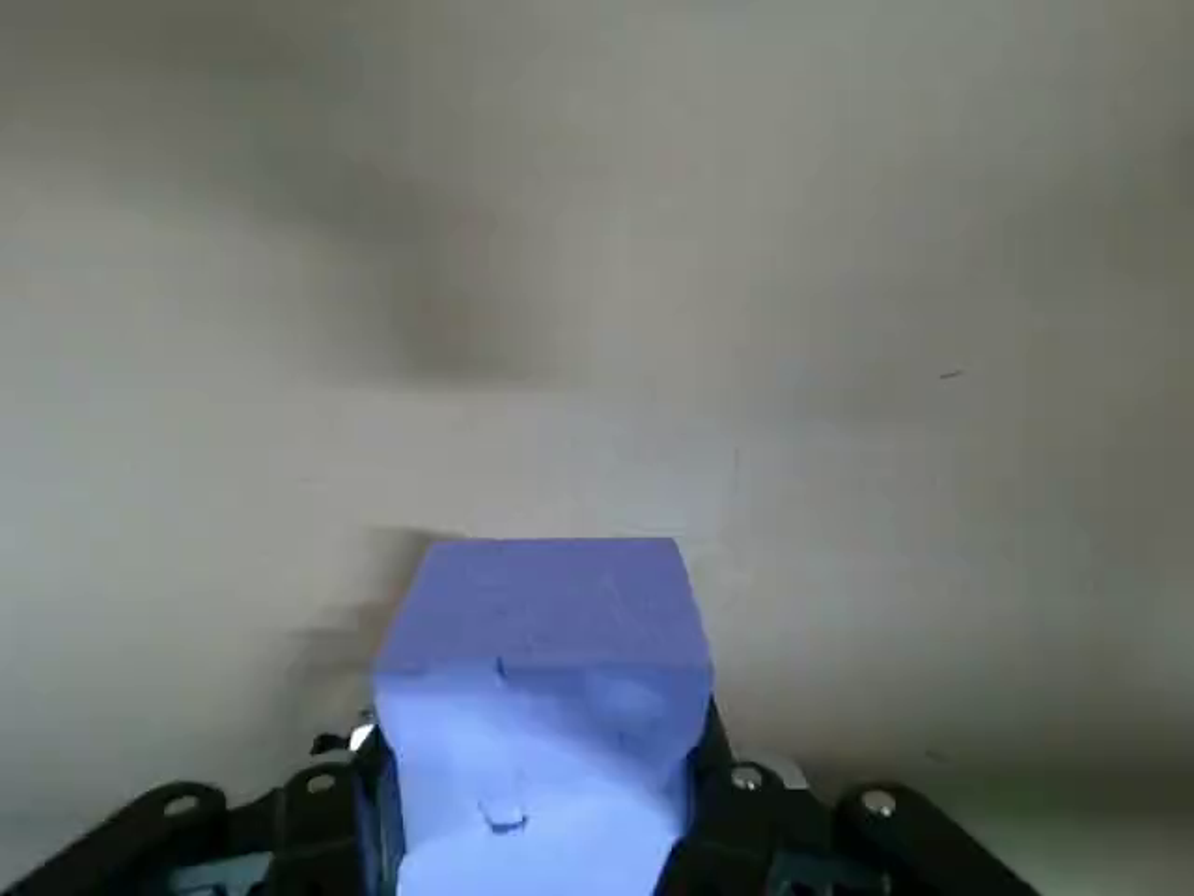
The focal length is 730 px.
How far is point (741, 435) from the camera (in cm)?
32.0
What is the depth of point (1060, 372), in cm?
33.4
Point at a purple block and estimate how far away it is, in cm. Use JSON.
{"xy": [545, 671], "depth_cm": 12.0}
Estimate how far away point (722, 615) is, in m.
0.344
